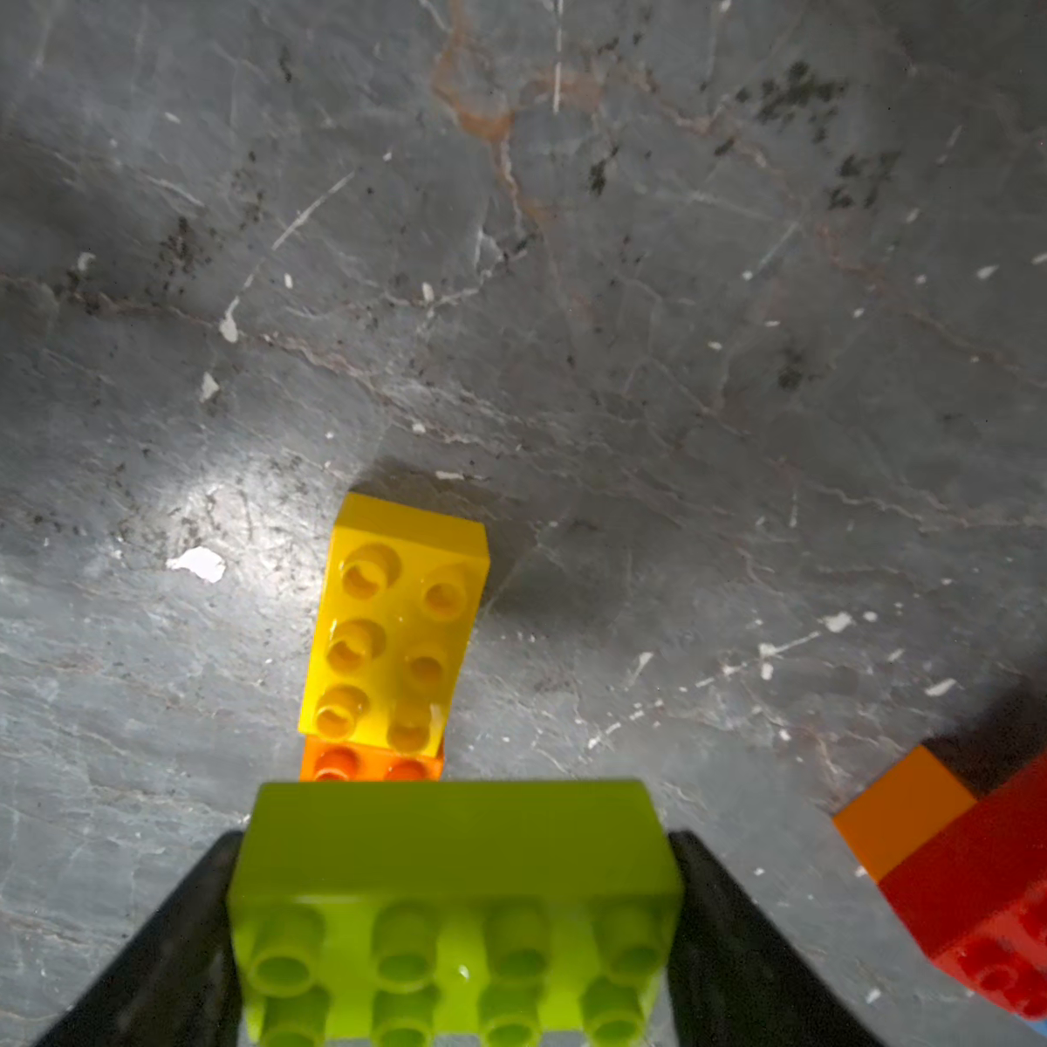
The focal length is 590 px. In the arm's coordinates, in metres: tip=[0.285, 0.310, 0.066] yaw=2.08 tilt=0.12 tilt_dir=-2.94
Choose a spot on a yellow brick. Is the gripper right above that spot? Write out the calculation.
Yellow brick: at (395, 626)
Where the gripper would land: (469, 859)
Offset right in the picture ≈ -0.014 m
Offset up in the picture ≈ 0.019 m
Picture right, in the arm's axes = (cos(yaw), sin(yaw)) = (cos(2.08), sin(2.08)) = (-0.487, 0.873)
Picture up, in the arm's axes = (-sin(yaw), cos(yaw)) = (-0.873, -0.487)
Move = offset right * picture right + offset up * picture up = -0.014 * (-0.487, 0.873) + 0.019 * (-0.873, -0.487) = (-0.010, -0.021) m
New position = tip + move = (0.285, 0.310) + (-0.010, -0.021) = (0.275, 0.289) m
Distance to move = sqrt((-0.010)^2 + (-0.021)^2) = 0.023 m
Lined up (within 0.02 m)? 0.023 >= 0.02, so no
